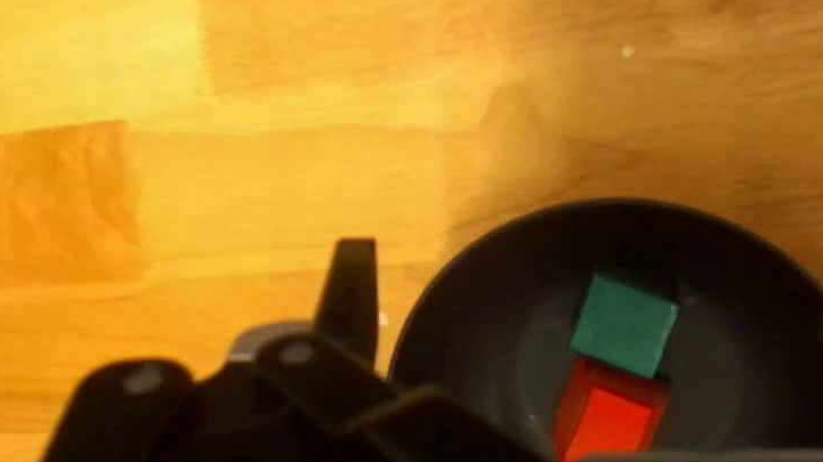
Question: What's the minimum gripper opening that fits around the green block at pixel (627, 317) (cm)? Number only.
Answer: 3.4

